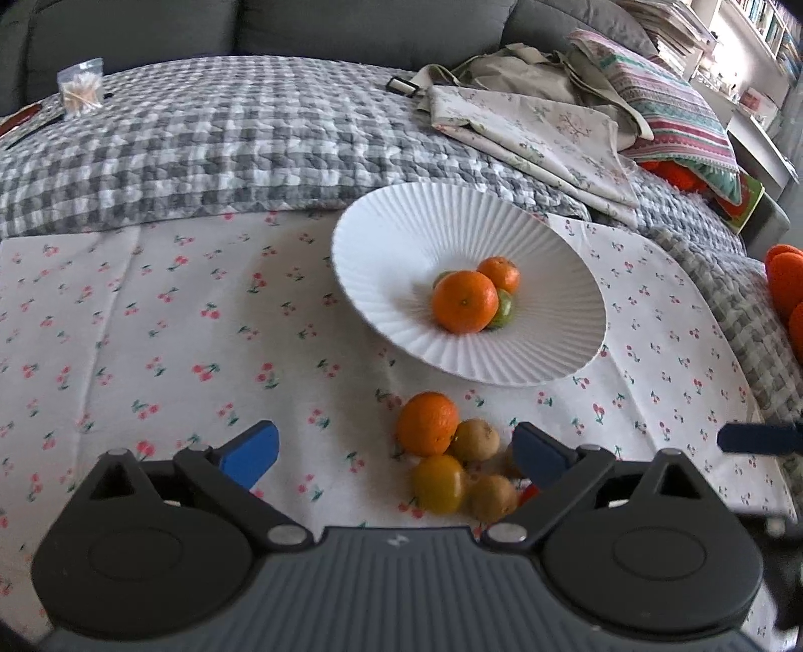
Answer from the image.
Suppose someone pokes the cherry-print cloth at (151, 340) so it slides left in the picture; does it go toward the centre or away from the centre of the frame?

away from the centre

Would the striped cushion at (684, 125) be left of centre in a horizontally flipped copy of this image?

yes

